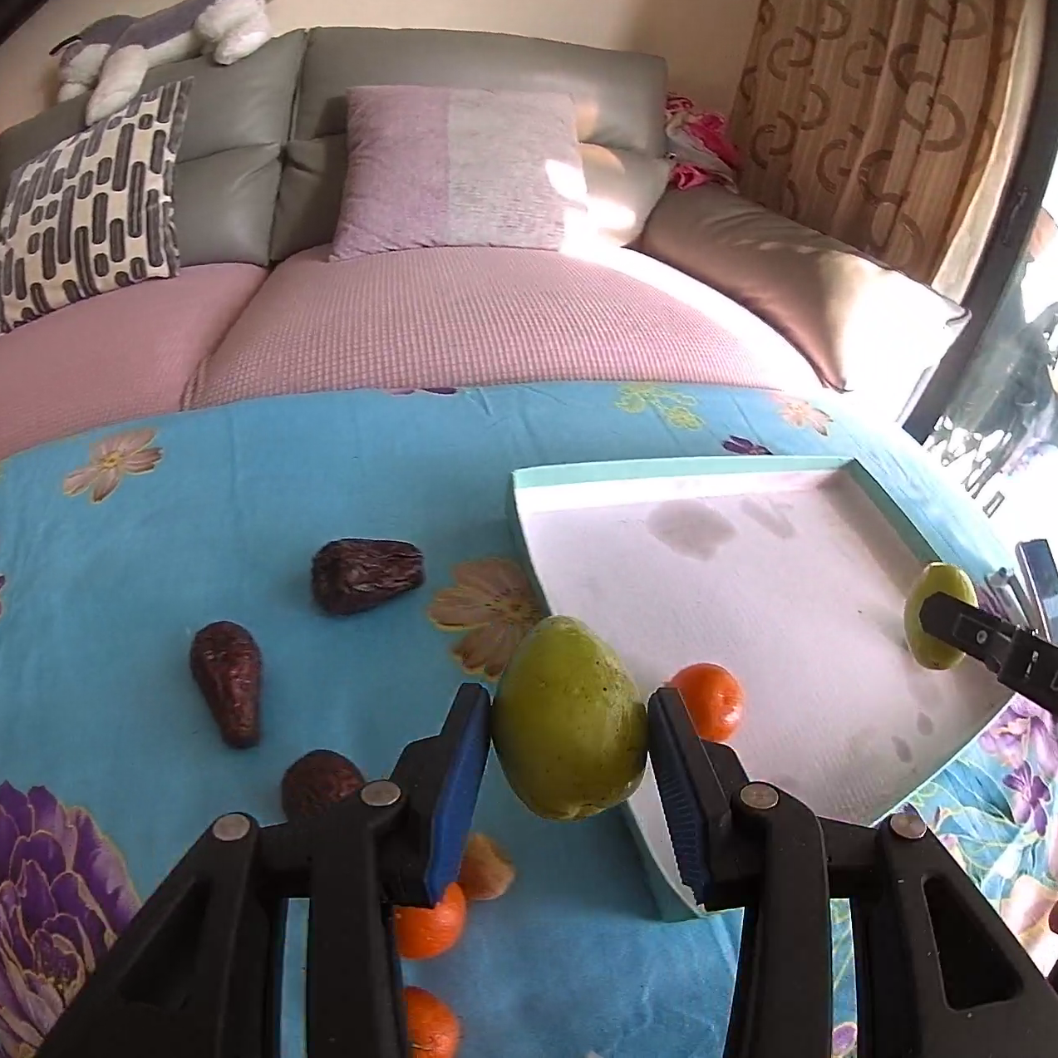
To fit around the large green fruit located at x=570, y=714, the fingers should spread 1.4 inches.
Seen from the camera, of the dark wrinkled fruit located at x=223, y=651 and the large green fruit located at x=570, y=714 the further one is the dark wrinkled fruit.
